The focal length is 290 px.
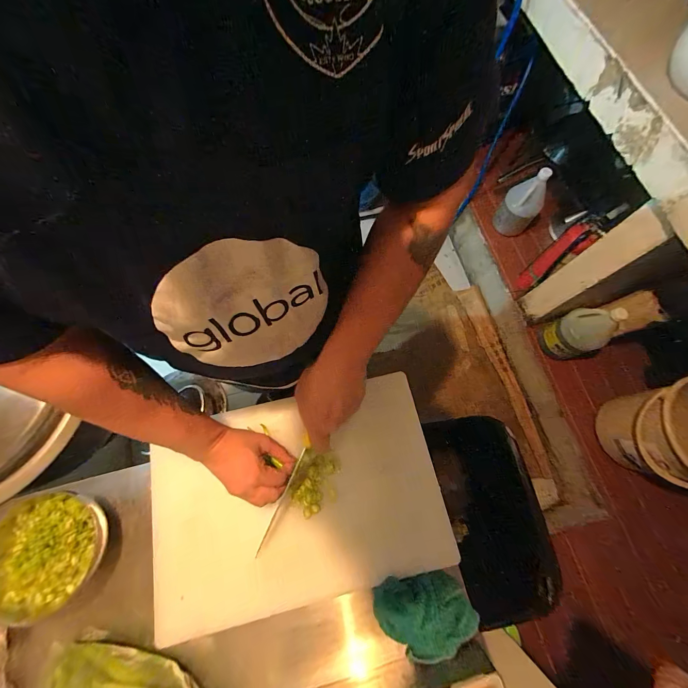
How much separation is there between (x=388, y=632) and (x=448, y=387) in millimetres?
1092

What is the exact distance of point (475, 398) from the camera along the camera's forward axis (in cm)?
132.5

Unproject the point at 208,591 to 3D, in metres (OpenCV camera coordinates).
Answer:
(-0.206, 0.376, 0.444)

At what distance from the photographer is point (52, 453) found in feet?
1.623

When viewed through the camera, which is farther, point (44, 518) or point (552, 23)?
point (552, 23)

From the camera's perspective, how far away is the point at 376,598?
1.397 ft

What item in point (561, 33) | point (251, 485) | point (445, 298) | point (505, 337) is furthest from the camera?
point (445, 298)

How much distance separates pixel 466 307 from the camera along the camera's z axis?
1.402m

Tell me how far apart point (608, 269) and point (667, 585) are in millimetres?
1218

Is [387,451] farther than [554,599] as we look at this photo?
No

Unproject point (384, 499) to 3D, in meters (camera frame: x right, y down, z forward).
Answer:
(0.072, 0.276, 0.519)

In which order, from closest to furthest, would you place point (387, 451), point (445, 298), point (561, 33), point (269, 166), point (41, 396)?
point (41, 396) → point (269, 166) → point (387, 451) → point (561, 33) → point (445, 298)

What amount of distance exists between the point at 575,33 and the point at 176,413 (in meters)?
1.302

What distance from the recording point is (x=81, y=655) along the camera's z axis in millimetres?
393

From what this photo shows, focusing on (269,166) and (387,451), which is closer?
(269,166)

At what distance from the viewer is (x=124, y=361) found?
0.301 metres

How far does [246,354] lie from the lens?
30.7 centimetres

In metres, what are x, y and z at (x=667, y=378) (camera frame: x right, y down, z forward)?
(1.031, 0.109, 0.933)

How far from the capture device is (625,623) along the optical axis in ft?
2.998

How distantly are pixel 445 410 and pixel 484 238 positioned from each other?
80.0cm

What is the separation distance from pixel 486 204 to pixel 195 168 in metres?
1.447

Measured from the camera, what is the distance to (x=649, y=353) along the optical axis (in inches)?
38.59

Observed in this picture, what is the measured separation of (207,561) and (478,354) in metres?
1.257
